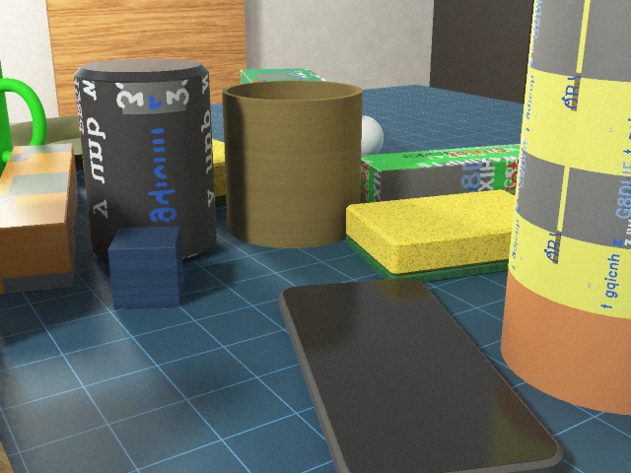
Can you tell how far the phone seen at [407, 384] is from the camera, in inches? Format: JSON
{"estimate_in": 11.1}
is the mug seen at [291, 161] more distant from the lens than the cube seen at [146, 267]
Format: JSON
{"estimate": true}
I want to know how far pixel [561, 199] is from the camera. Use inches. Format: JSON
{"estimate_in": 10.5}
Checking: how far is the box seen at [37, 219] from my camera right now, in inches? Format: JSON
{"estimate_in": 15.0}
How far from the cube seen at [146, 267] is the mug seen at [291, 161], in inches? Format: JSON
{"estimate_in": 4.5}
Pixel [285, 377] — depth, in inches? Format: JSON
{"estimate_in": 11.9}
Distance between the box seen at [37, 219] and the phone seen at [407, 384] please
Use inches. Format: JSON
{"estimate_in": 8.5}
Which is at a greater distance from the camera, pixel [488, 304] or pixel [335, 88]? Format: JSON
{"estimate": "pixel [335, 88]"}
